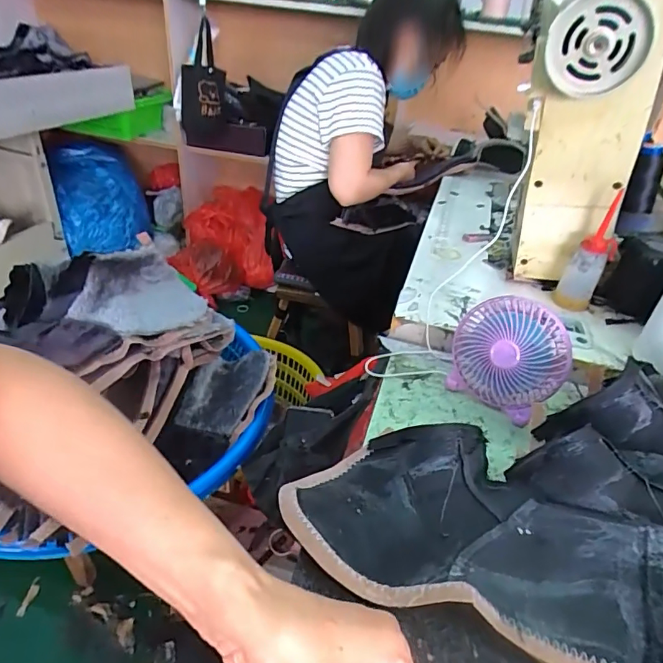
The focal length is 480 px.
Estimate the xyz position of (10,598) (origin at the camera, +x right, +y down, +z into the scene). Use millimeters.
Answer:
(-688, 572, 1027)

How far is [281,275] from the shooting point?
1.277 meters

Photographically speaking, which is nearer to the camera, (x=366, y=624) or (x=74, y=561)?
(x=366, y=624)

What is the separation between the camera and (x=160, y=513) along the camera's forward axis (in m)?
0.251

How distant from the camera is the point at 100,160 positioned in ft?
5.532

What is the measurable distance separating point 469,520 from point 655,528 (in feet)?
0.442

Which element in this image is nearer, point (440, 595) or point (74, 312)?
point (440, 595)

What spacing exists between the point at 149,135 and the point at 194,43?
43.7cm

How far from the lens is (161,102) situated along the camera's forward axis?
1571 millimetres

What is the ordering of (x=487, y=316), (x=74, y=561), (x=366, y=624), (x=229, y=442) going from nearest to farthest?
(x=366, y=624) → (x=487, y=316) → (x=229, y=442) → (x=74, y=561)

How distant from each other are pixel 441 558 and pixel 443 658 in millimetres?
66

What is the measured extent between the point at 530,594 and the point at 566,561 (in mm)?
42

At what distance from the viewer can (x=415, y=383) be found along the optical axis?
2.034 feet

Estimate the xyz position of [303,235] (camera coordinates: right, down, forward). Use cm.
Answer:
(-7.0, -24.1, 120.5)

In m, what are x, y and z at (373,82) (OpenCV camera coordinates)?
(0.090, -0.535, 1.029)

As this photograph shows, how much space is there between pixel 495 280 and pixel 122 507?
73.0 centimetres

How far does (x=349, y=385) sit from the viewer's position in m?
0.690

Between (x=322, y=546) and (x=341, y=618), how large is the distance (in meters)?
0.145

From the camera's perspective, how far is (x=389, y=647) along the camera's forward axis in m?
0.241

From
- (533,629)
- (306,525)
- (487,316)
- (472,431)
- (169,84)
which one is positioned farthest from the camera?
(169,84)

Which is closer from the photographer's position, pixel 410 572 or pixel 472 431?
pixel 410 572

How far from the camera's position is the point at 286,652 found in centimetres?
21.6

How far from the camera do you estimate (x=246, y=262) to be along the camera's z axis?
1856mm
